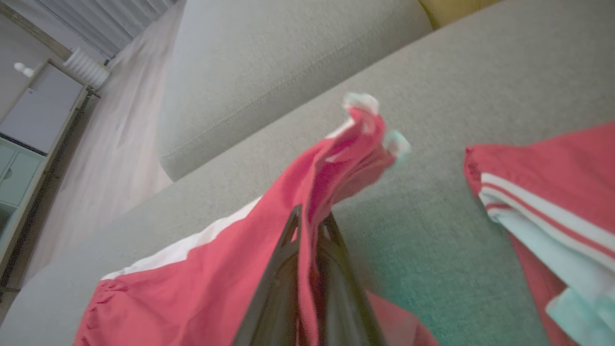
<question>For the surface at (336, 98) and the surface at (475, 113), how much farther from the camera is the first? [cm] A rough figure will do.</question>
<answer>approximately 8 cm</answer>
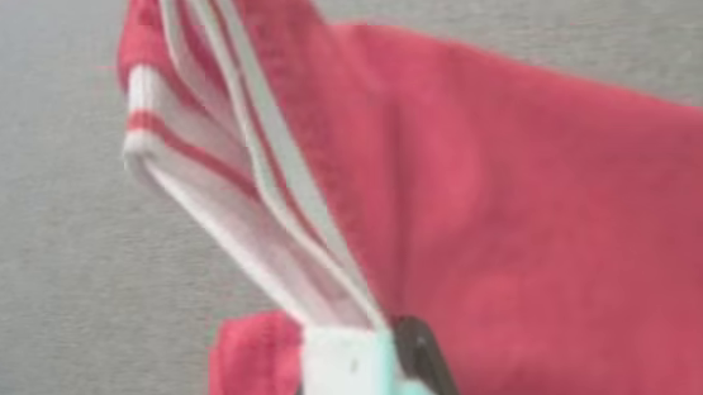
<question>For the surface at (250, 331) and the surface at (584, 353), how much farther from the camera is the first? [cm] A rough figure will do.</question>
<answer>approximately 5 cm</answer>
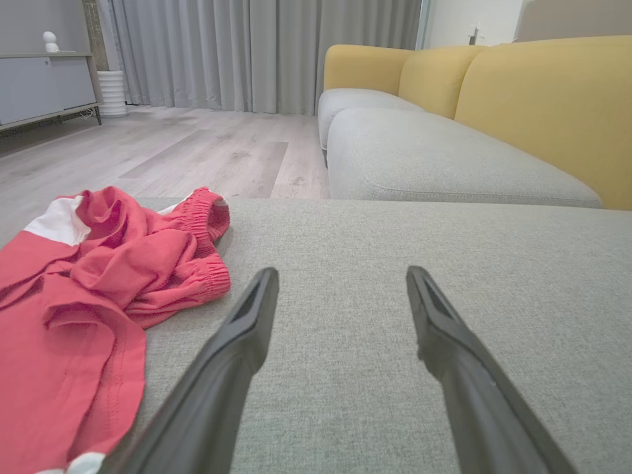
<question>For the surface at (579, 44) and the surface at (404, 195), how much farther from the camera is the first? [cm] A rough figure will do.</question>
<answer>approximately 23 cm</answer>
